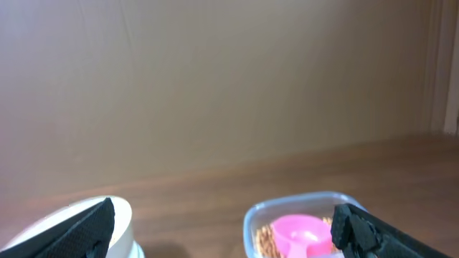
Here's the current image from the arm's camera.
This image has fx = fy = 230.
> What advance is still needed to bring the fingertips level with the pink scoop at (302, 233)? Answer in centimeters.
16.0 cm
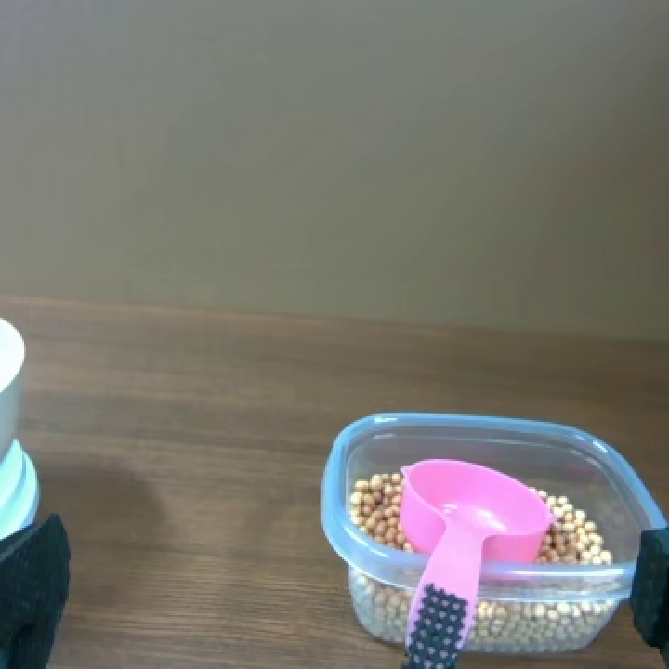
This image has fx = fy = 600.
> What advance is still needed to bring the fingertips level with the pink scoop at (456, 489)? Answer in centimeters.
19.3 cm
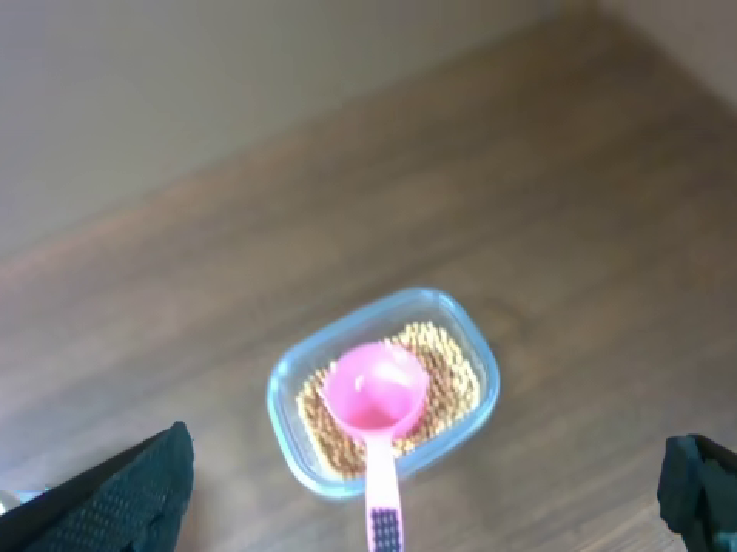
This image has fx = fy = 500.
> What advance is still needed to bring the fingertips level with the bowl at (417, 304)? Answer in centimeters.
27.6 cm
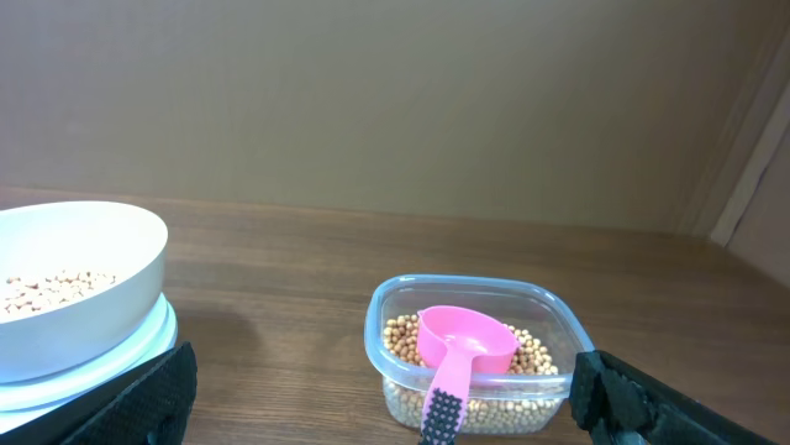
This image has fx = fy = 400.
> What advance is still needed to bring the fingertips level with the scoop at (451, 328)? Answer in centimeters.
18.7 cm
